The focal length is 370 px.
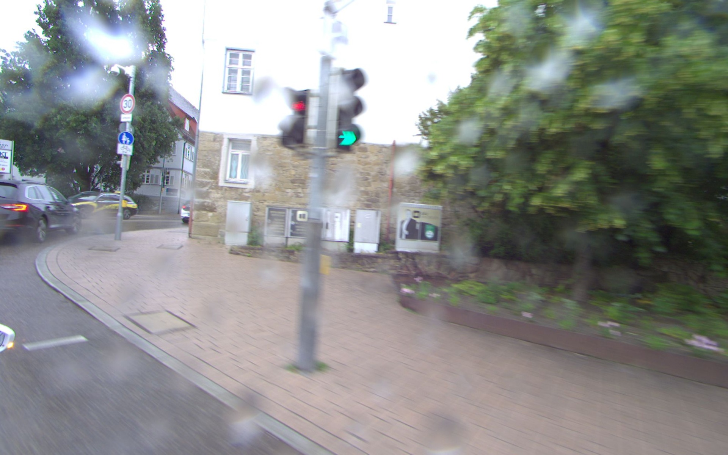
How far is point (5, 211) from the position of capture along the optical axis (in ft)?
27.0

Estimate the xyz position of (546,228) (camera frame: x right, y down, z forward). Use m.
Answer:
(5.32, -0.26, 11.01)

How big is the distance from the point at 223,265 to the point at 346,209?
4.80 m

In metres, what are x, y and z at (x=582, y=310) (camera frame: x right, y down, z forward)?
(3.51, 1.13, 6.04)

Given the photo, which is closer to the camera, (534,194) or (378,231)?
(534,194)

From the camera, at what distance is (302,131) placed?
370cm

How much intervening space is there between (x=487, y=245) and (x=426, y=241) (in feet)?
6.56

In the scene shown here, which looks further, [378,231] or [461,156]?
[378,231]

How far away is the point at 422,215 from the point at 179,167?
32008mm

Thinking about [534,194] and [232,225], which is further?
[232,225]

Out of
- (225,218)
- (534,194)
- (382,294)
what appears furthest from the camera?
(225,218)

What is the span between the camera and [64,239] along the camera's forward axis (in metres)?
10.6

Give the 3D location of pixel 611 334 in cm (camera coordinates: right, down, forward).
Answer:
(330, 125, 502)

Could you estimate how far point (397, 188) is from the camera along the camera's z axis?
44.3ft

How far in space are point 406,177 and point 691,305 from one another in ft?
28.4

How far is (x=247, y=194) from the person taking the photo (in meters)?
13.2

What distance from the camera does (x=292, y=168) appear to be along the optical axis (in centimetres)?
1334

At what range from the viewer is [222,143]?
1326 cm

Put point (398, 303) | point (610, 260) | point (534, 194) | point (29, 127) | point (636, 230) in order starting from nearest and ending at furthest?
point (636, 230)
point (534, 194)
point (398, 303)
point (610, 260)
point (29, 127)

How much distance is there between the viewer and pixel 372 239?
12593 mm

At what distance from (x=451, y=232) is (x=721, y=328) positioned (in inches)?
298

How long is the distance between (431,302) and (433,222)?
6.32 meters

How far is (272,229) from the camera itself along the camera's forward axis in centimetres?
1256
